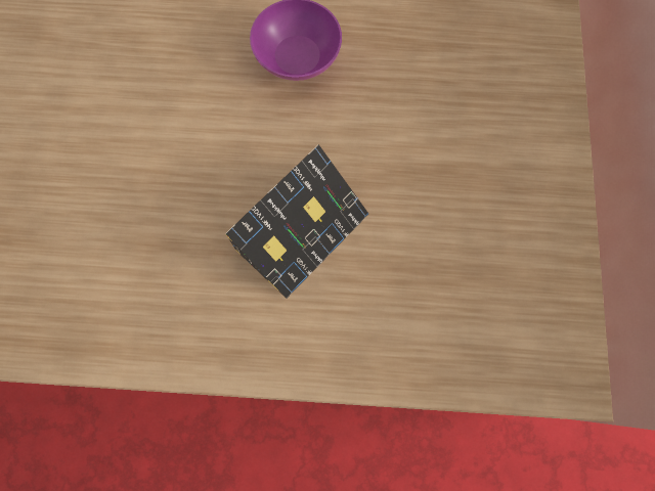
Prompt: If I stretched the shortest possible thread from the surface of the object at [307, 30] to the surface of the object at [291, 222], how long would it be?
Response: 12 centimeters.

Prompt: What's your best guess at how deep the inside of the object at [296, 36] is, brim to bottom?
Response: 4 centimeters.

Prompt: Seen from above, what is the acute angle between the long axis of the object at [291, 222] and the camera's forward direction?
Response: 41°.

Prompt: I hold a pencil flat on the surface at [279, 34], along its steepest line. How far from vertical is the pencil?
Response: 50°.

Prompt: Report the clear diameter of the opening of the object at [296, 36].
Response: 12 centimeters.

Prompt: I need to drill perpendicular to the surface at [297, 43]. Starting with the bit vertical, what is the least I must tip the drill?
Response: 0°.

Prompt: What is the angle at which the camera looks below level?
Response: 74°.

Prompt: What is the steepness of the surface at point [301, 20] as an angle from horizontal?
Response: 47°.

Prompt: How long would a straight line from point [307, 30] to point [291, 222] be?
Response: 31 centimeters.

